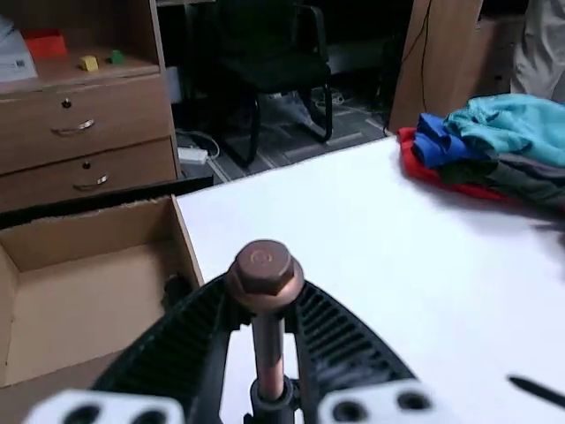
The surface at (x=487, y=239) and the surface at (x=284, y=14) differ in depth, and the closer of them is the surface at (x=487, y=239).
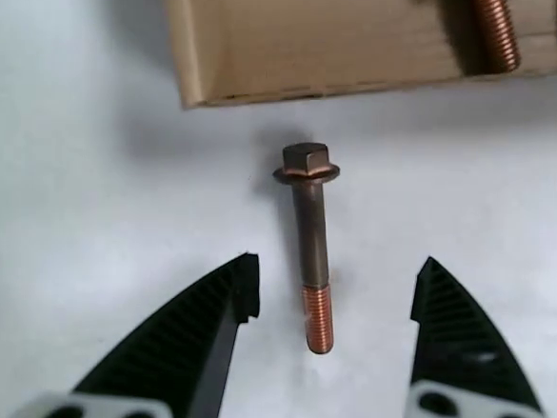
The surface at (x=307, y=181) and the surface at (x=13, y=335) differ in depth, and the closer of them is the surface at (x=307, y=181).
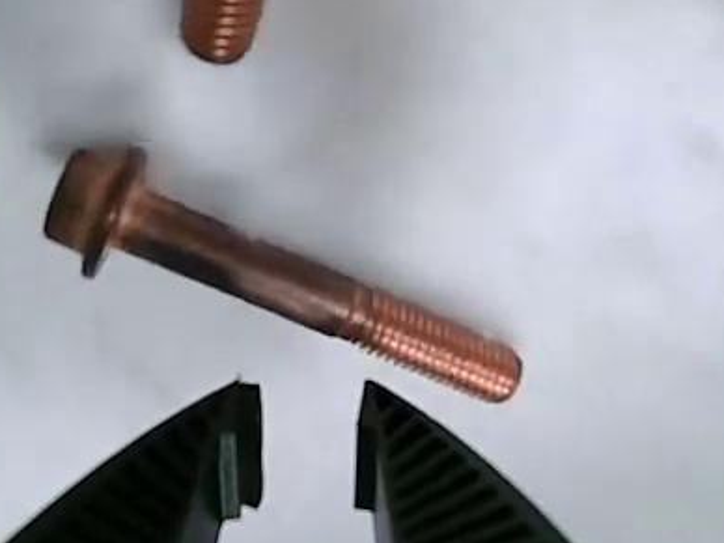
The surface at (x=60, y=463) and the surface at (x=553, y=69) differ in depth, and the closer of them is the surface at (x=553, y=69).
